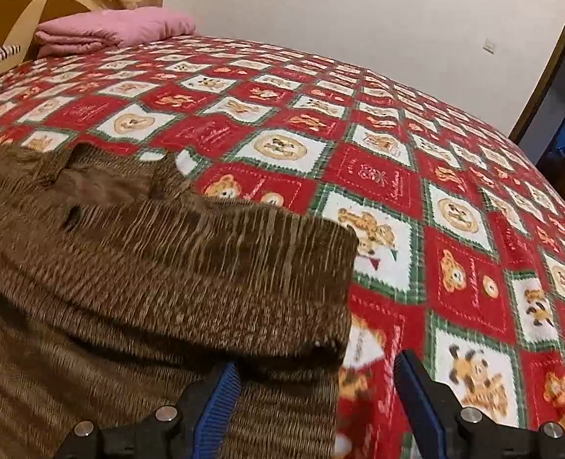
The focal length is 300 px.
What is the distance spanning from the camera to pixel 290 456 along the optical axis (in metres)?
0.089

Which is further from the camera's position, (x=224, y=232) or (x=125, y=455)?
(x=224, y=232)

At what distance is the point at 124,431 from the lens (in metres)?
0.063

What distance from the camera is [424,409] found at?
0.226 feet

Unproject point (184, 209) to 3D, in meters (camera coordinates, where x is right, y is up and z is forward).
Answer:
(-0.061, 0.013, 0.180)

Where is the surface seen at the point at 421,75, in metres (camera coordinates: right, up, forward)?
(0.841, 1.031, 1.604)

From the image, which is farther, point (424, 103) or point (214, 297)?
point (424, 103)

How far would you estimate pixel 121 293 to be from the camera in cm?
12.9

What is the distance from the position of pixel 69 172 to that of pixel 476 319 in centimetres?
35.9

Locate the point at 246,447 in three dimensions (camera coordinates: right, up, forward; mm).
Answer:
(-16, -80, 90)

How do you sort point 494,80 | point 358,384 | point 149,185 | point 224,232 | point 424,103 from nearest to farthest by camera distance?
point 358,384
point 224,232
point 149,185
point 424,103
point 494,80

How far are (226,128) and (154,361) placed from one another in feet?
0.885

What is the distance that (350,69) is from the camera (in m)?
0.884

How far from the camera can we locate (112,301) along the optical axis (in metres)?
0.126

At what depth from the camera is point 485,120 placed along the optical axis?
1.645 metres

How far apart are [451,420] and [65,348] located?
157mm

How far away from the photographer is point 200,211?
18.5cm

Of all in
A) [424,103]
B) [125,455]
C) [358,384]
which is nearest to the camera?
[125,455]

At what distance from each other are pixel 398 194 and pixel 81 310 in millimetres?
265

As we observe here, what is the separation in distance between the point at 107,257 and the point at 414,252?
0.683 ft

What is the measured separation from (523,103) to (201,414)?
94.32 inches

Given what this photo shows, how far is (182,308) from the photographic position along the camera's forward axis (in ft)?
0.415
